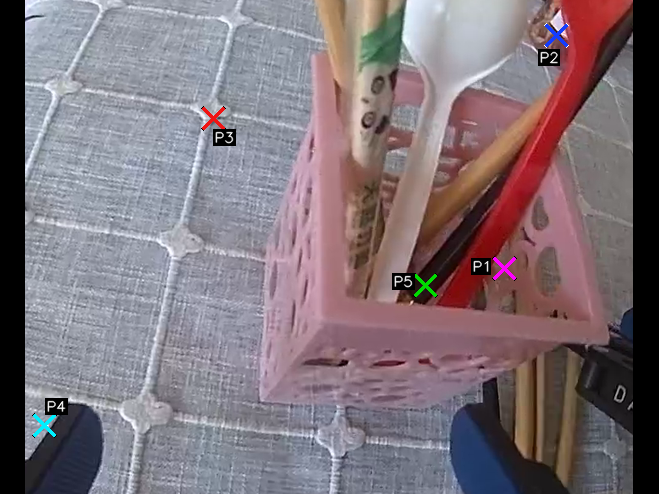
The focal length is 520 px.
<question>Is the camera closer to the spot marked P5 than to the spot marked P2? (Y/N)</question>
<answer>Y</answer>
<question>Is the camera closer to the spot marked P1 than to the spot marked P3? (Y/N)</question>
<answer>Y</answer>
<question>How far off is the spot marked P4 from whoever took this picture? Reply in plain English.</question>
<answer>The camera is 6.0 inches from the spot marked P4.</answer>
